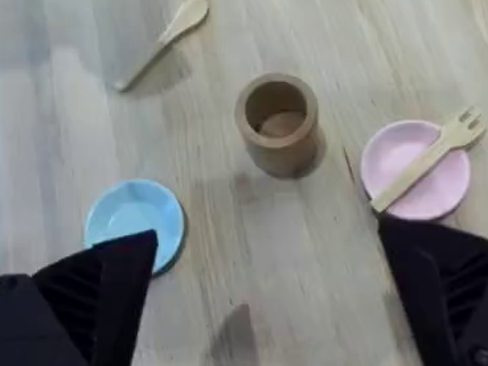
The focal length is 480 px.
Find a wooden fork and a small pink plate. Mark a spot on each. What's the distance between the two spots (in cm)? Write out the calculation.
Wooden fork: at (463, 131), depth ≈ 35.9 cm
Small pink plate: at (405, 138), depth ≈ 37.5 cm
Gap in the image plane ≈ 3.9 cm
Depth gap = 37.5 - 35.9 = 1.6 cm
Distance = sqrt(gap in the image plane^2 + depth gap^2) = sqrt(3.9^2 + 1.6^2) = 4.2 cm
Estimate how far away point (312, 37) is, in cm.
41.8
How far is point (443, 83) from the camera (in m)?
0.39
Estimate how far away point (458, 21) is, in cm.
40.8
